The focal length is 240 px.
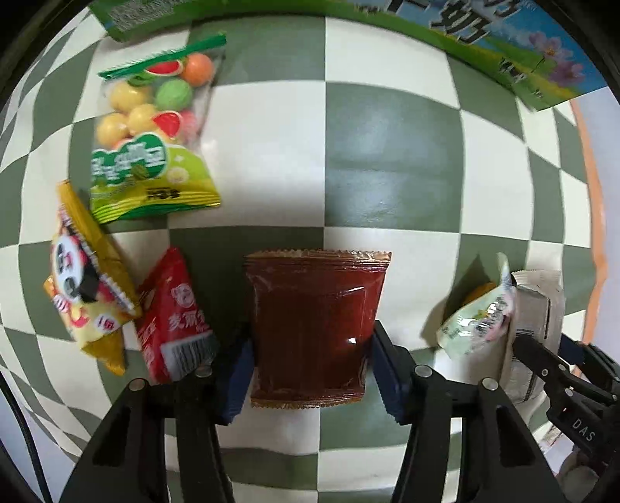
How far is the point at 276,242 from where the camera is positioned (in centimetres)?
11.4

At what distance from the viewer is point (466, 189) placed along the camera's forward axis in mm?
115

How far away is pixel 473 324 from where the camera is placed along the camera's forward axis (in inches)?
4.32

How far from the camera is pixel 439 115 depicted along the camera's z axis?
10.9 centimetres

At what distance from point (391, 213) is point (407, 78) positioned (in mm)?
85

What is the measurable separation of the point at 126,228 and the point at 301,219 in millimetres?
101

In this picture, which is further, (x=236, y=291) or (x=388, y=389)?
(x=236, y=291)

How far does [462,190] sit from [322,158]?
0.083 meters

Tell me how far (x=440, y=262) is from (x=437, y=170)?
52mm

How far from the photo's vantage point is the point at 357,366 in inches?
3.82

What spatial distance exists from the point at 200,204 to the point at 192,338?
0.066 m

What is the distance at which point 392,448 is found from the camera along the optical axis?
5.44 inches

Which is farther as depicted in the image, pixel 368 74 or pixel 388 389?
pixel 368 74

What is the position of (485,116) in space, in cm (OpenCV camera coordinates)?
(11.9, -9.5, 11.0)

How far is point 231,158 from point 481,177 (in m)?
0.143

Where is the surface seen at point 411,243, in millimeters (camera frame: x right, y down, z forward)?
(53, -5, 118)

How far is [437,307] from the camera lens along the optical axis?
123mm

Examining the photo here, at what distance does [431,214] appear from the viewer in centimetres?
11.6

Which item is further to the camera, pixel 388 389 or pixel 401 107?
pixel 401 107

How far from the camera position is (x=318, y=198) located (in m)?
0.113

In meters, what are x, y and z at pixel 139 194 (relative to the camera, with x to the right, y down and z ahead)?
(-0.081, -0.028, 0.091)
